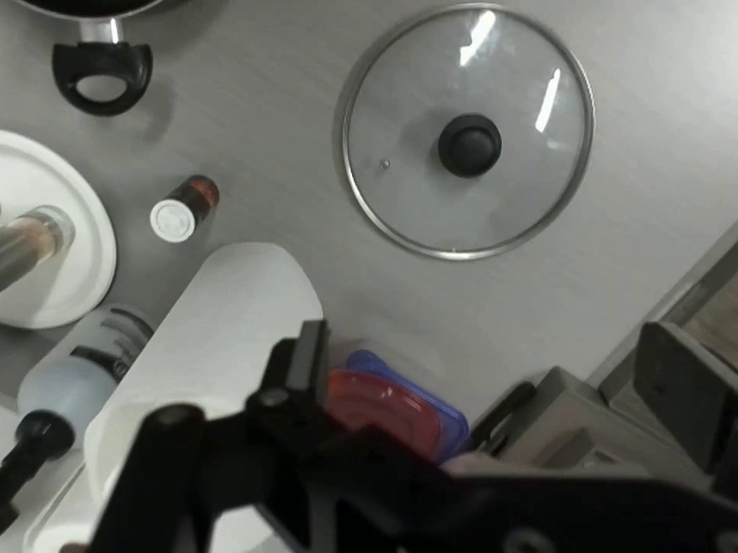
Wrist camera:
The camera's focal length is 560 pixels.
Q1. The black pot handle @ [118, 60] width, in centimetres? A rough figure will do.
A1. 8

